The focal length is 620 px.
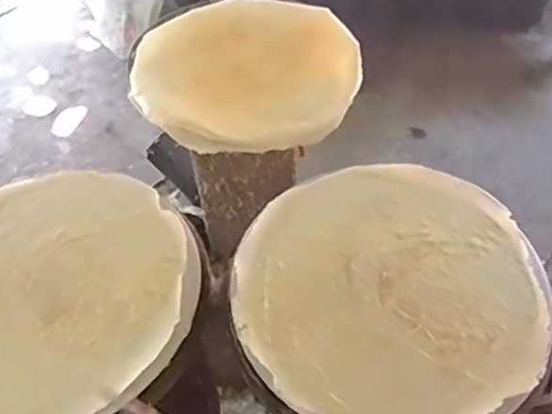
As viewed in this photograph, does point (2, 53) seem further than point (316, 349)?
Yes

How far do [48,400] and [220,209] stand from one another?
1.758 feet

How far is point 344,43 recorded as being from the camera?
3.378ft

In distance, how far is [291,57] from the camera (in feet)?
3.39

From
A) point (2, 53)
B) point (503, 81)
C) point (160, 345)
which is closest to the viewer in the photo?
point (160, 345)

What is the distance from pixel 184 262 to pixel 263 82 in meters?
0.36

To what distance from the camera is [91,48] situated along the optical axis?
2482mm

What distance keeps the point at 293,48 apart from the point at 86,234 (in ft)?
1.53

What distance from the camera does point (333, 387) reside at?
0.70 metres

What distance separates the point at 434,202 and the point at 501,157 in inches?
46.63

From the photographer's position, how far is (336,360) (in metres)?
0.72

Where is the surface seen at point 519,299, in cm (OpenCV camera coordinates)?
(30.1, 11.4, 76.1)

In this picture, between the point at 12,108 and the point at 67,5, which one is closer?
the point at 12,108

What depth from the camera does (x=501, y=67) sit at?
2.23 m

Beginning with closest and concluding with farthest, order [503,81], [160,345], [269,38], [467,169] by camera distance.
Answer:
1. [160,345]
2. [269,38]
3. [467,169]
4. [503,81]

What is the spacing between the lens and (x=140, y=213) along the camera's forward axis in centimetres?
86.4

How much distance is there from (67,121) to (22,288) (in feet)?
5.02

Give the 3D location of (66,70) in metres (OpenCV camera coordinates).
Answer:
(-0.813, -0.531, 2.401)

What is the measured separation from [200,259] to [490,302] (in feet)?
1.23

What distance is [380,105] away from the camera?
85.01 inches

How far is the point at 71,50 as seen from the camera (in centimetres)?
247.6

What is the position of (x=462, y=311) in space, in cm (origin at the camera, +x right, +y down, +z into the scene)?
(22.7, 12.7, 74.9)

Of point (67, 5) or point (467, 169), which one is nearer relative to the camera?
point (467, 169)
